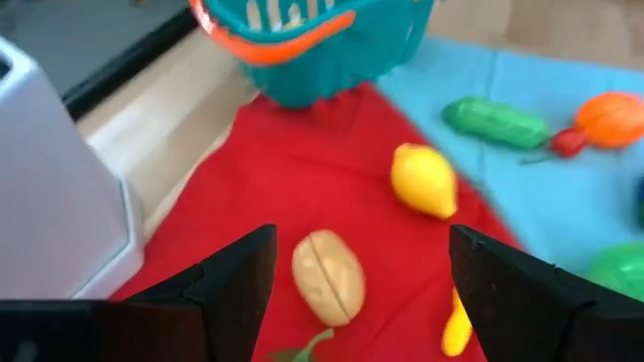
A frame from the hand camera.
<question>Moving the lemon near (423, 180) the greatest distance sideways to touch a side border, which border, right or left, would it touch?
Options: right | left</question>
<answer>left</answer>
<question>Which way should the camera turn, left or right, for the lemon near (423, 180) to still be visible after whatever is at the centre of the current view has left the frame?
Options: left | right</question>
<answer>right</answer>
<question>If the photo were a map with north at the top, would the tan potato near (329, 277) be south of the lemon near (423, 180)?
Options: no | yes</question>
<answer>yes</answer>
